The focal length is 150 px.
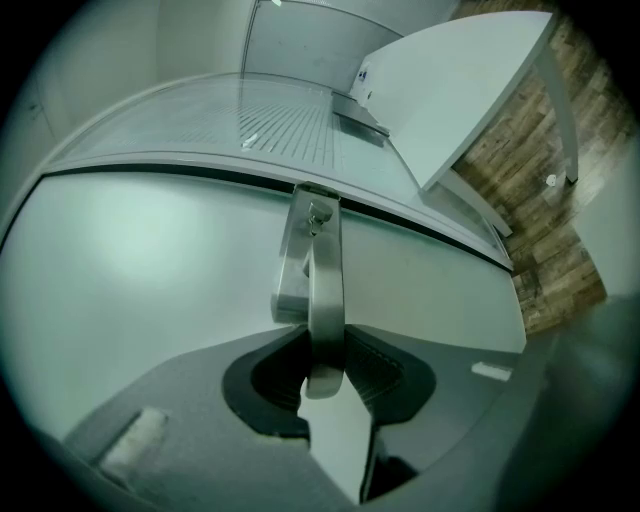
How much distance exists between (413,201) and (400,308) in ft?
0.970

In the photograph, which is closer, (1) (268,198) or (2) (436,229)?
(1) (268,198)

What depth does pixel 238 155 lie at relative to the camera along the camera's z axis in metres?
0.193

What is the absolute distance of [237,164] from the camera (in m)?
0.186

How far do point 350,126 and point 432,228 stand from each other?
0.550m

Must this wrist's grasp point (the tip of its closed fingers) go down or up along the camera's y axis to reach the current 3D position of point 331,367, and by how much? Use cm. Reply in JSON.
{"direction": "down", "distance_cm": 2.7}

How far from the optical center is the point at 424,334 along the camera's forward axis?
0.184m

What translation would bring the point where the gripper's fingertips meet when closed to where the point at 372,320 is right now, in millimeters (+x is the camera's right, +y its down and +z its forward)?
(55, 29, 61)

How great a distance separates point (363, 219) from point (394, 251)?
7.7cm

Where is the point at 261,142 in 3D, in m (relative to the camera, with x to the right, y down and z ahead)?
(-0.130, -0.240, 0.270)

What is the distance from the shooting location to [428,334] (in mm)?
186

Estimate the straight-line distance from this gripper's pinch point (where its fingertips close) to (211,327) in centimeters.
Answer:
10.8

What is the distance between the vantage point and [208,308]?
11.7 centimetres

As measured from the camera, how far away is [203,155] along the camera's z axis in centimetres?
17.6

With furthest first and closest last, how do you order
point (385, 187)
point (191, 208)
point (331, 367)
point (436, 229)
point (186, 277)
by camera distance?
1. point (385, 187)
2. point (436, 229)
3. point (191, 208)
4. point (186, 277)
5. point (331, 367)

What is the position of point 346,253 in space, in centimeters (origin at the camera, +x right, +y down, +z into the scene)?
(3.5, 0.0, 20.9)

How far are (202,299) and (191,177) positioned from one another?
0.657 ft

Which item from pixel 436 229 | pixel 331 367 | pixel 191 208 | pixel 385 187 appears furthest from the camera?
pixel 385 187

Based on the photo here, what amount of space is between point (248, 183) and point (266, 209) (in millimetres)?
60

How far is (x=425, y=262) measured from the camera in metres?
0.255

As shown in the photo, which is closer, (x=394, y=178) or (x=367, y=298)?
(x=367, y=298)

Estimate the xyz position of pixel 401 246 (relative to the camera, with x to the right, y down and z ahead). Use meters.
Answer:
(0.143, -0.012, 0.251)

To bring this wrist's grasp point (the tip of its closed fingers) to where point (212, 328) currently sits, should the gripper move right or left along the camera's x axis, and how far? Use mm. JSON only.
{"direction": "left", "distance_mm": 106}

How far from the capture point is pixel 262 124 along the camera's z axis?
12.54 inches

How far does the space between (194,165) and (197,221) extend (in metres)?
0.108

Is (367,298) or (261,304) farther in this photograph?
(367,298)

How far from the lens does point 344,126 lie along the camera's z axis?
495 mm
